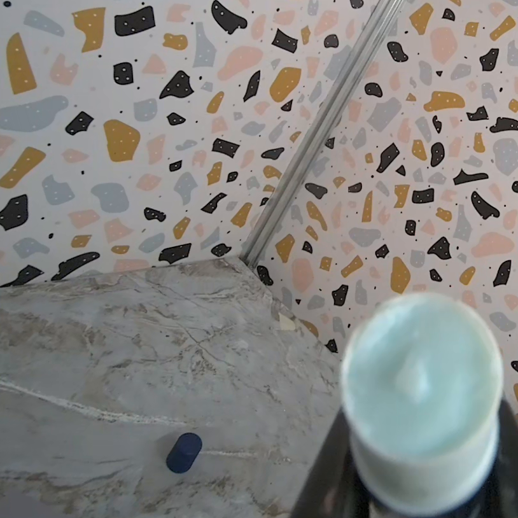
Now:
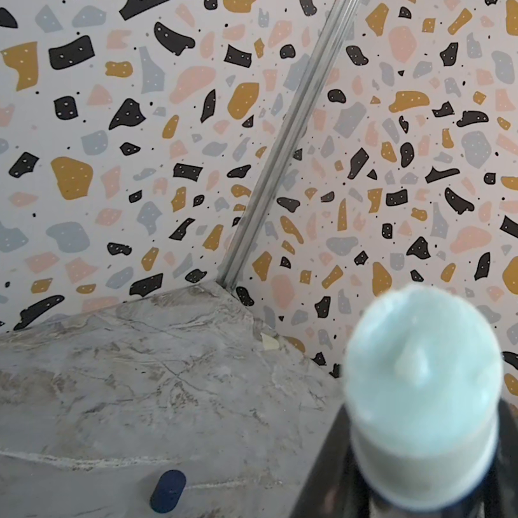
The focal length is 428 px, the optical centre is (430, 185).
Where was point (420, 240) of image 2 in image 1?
[443, 241]
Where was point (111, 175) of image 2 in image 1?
[156, 143]
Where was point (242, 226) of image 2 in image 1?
[270, 206]
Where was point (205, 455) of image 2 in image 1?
[219, 424]
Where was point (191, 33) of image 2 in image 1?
[245, 14]
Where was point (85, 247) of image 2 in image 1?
[124, 209]
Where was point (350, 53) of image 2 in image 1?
[391, 49]
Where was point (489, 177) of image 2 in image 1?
[517, 186]
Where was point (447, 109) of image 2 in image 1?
[482, 113]
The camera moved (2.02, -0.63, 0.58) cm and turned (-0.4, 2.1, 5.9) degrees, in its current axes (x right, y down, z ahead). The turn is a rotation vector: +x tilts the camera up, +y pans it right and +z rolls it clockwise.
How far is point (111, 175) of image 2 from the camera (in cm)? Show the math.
Match in image 1: (156, 143)
Lens distortion: small
Without the rotation = (156, 143) rotated by (0.4, -2.1, -5.9) degrees = (130, 169)
Parallax in x = 130 - 111 = 19 px
Pixels from centre = 130 - 430 = -300 px
Depth = (focal length * move right - pixels from centre * move ahead) / parallax = (428 * 2.02 - (-300) * 0.58) / 19 = (864.56 - (-174)) / 19 = 1038.56 / 19 = 54.7 cm
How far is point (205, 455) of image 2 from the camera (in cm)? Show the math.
Match in image 1: (219, 424)
Lens distortion: small, but non-square pixels can throw off triangulation
Depth by eye ~ 49.3 cm
